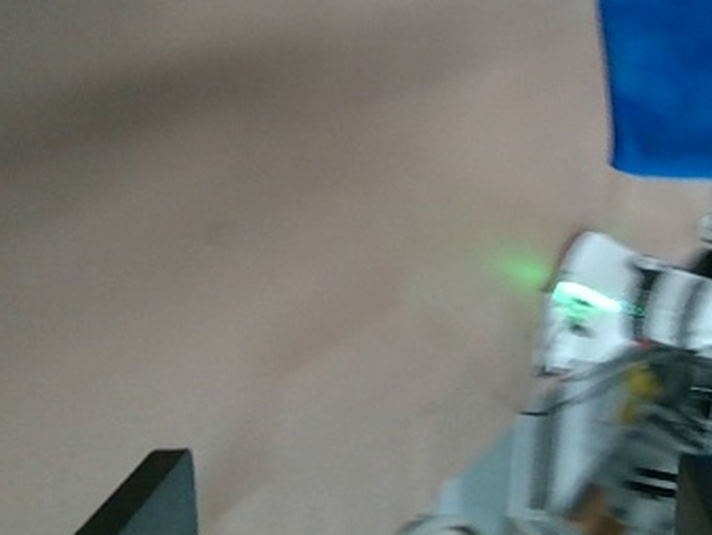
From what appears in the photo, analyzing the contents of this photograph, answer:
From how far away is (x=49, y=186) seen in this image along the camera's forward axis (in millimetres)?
561

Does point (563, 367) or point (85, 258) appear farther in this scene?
point (563, 367)

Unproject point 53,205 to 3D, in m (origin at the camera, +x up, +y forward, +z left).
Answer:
(0.042, 0.568, 0.195)

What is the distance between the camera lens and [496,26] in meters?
0.877

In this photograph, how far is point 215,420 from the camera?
0.745 metres

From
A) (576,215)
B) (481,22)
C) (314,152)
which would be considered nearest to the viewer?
(314,152)

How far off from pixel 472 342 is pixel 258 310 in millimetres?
399

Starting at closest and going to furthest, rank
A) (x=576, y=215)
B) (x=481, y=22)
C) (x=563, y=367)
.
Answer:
(x=481, y=22) < (x=576, y=215) < (x=563, y=367)

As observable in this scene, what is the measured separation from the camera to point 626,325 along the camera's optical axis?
1.194m

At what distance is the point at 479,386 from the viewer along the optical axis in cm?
110.7

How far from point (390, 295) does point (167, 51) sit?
1.268ft

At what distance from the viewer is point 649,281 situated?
118.3 centimetres

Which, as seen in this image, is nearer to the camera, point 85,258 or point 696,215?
point 85,258

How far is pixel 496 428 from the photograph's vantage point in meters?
1.188

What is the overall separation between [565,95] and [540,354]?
1.329 ft

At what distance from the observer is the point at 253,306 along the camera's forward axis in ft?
2.414

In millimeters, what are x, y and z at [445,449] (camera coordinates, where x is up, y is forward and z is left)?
(-238, 1092, -120)

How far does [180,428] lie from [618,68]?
0.466 m

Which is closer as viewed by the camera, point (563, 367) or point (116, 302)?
point (116, 302)

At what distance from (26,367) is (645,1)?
0.466 m

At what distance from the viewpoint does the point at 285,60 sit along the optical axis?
671mm

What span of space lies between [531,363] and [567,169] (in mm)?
302

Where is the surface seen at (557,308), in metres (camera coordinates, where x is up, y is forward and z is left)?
(-0.063, 1.212, -0.304)
